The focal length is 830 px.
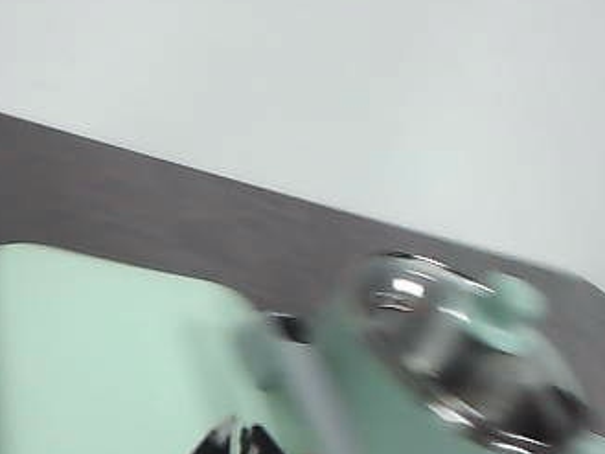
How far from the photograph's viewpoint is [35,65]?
2.400ft

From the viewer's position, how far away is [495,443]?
16.93 inches

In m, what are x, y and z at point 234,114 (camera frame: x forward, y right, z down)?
(0.834, -0.068, -0.112)

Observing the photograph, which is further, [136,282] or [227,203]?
[227,203]

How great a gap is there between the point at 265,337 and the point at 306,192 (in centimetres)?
50.3

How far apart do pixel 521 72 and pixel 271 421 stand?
632 millimetres

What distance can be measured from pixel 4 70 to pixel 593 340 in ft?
2.318

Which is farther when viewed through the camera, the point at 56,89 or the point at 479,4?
the point at 479,4

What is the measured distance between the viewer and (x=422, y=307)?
0.494 metres

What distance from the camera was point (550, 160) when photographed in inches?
40.55

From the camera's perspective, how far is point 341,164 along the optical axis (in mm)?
919

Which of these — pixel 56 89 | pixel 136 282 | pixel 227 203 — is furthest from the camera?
pixel 227 203

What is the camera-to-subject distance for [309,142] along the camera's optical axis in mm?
888

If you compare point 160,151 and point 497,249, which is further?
point 497,249

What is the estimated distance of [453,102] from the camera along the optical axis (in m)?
0.924

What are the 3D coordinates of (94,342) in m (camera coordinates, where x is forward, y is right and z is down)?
(0.409, -0.104, 0.058)

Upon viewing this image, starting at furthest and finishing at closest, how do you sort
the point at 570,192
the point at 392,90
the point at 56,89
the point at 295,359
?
the point at 570,192 > the point at 392,90 > the point at 56,89 > the point at 295,359

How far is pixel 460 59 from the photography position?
0.894 metres

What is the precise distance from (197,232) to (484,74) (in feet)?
1.227

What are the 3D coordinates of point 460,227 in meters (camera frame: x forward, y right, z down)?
(1.045, 0.193, 0.000)

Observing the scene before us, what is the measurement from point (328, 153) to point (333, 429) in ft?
1.798

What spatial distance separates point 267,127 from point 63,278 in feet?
1.465

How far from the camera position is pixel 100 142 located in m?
0.797
